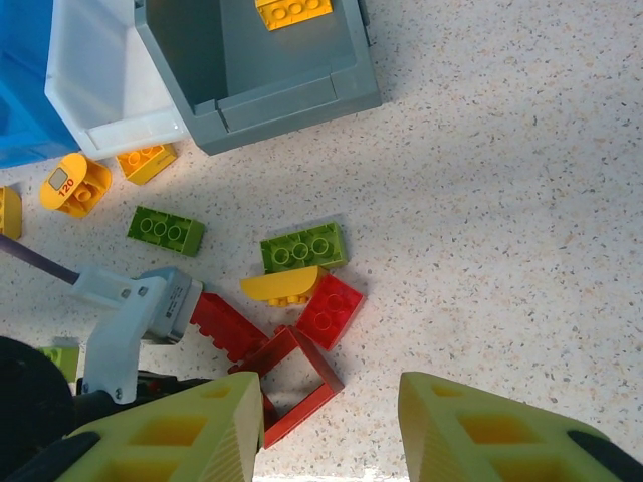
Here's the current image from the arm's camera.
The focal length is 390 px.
1. From the gripper's fingertips, is the grey bin near x=301, y=81 at most 20 centimeters away in a straight line?
No.
2. in this photo, which way does the white bin near x=99, y=81 have to slide to end up at the grey bin near x=301, y=81: right or left?
Right.
3. What's the vertical direction in the image for the gripper to retreat from the white bin near x=99, y=81?
Down.
